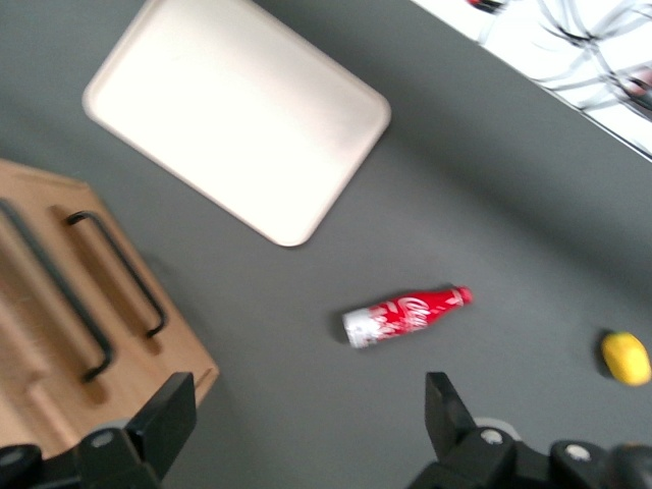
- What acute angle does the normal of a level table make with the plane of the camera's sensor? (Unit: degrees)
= 86
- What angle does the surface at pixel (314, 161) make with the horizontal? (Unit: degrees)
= 0
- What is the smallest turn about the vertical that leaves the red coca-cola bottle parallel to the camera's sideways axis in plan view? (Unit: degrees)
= 17
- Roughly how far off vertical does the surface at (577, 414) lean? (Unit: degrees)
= 90
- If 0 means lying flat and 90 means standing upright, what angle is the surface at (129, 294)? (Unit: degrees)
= 82
